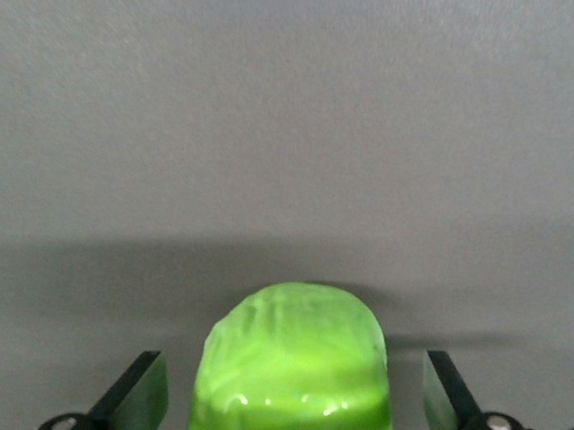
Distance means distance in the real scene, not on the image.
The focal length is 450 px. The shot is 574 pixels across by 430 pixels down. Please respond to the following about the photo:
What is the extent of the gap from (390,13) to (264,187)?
80 millimetres

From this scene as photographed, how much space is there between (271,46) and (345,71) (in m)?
0.029

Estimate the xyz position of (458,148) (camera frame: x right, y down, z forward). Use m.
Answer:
(0.066, -0.026, 0.168)

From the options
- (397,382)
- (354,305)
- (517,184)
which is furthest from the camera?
(397,382)

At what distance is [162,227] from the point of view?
0.600ft

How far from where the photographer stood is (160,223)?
183mm

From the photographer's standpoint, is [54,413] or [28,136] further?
[54,413]

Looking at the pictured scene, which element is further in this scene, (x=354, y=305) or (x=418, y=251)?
(x=418, y=251)

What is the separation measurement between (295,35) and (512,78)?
82 millimetres

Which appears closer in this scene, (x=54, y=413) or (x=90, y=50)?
(x=90, y=50)

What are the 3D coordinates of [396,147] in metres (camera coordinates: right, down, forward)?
(0.042, -0.026, 0.169)

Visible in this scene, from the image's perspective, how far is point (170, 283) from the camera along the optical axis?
18.8 centimetres

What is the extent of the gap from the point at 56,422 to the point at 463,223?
14.8 centimetres

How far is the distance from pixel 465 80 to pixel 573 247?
8.0 cm

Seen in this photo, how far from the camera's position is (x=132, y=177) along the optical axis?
0.180m

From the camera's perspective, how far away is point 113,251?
187mm

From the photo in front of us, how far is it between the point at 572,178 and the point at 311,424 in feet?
0.442

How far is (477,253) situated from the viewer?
17.5cm

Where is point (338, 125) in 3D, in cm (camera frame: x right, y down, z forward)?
(2.0, -3.4, 16.9)

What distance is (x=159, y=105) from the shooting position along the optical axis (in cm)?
17.3

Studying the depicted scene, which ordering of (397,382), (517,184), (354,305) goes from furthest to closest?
(397,382) > (517,184) > (354,305)

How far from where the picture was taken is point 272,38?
6.50 inches

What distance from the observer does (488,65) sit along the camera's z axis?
0.161 metres
